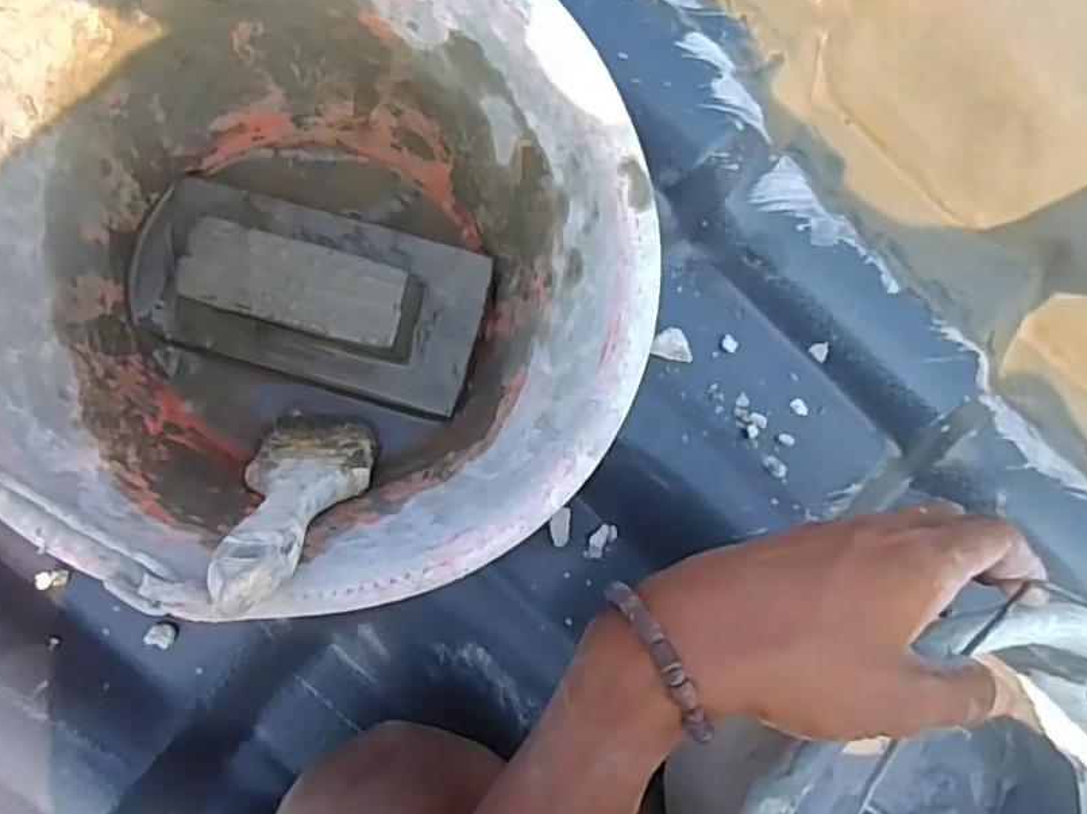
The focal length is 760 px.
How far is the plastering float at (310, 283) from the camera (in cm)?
34.8
